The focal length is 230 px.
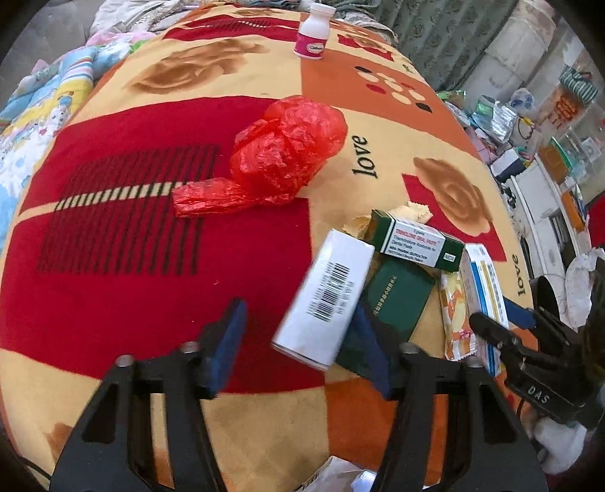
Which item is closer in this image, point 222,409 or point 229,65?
point 222,409

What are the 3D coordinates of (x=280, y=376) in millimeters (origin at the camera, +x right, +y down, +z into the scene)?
(-11, 73, 119)

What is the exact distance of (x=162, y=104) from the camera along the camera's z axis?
0.607ft

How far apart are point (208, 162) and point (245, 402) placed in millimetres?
170

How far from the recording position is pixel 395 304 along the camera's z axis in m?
0.14

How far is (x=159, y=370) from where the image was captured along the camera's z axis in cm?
6.5

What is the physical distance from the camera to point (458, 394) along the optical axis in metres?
0.06

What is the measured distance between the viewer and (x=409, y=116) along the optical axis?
27.3 centimetres

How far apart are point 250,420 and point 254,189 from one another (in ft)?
0.46

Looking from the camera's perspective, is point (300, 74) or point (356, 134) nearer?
point (356, 134)

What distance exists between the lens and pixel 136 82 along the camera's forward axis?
0.632ft

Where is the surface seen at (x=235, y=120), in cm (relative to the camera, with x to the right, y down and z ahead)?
(-6.1, -12.1, 19.2)

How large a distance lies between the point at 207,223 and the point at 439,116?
421 millimetres

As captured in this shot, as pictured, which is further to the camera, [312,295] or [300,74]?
[300,74]

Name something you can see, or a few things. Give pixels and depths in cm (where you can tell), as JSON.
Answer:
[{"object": "crumpled red plastic bag", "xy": [287, 151], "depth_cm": 12.8}, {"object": "patterned quilt", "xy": [45, 106]}, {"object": "dark green packet", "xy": [397, 298], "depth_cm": 14.2}, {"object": "white barcode box", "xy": [326, 298], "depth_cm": 11.2}, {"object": "orange snack wrapper", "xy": [456, 314], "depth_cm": 14.1}, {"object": "pink label", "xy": [309, 47], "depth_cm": 27.3}]

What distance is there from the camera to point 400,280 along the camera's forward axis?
5.83 inches

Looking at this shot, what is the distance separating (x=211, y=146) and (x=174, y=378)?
0.17 m

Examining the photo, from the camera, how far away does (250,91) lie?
8.54 inches
